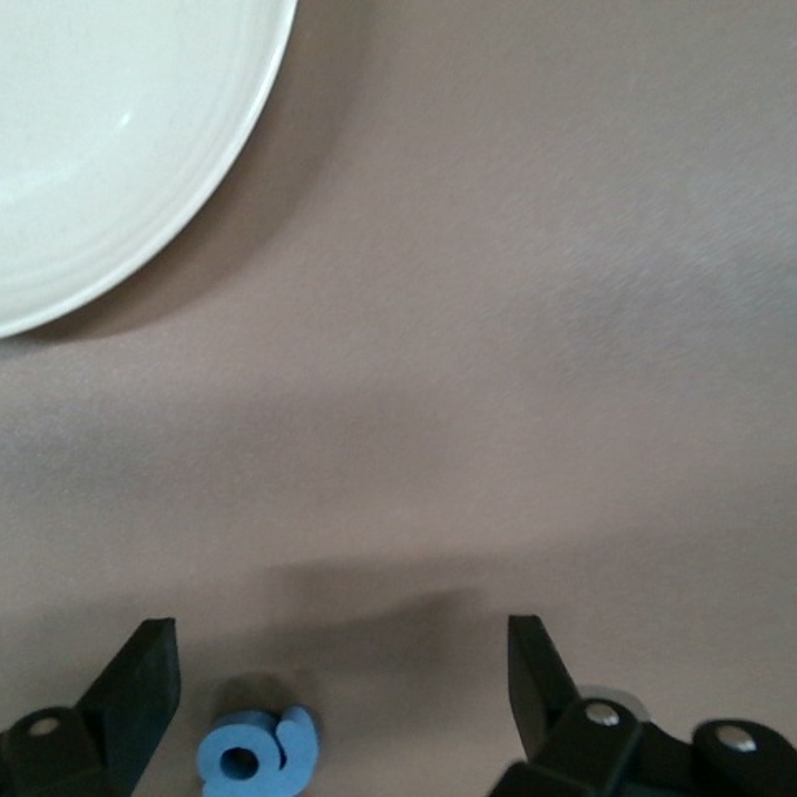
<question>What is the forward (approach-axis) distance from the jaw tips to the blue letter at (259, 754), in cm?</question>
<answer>1.0 centimetres.</answer>
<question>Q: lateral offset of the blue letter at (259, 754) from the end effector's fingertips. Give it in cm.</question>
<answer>2.4 centimetres to the left.</answer>
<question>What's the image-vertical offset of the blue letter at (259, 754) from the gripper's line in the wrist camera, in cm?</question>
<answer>4.0 centimetres down.</answer>
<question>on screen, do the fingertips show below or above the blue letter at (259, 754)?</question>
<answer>Above.</answer>
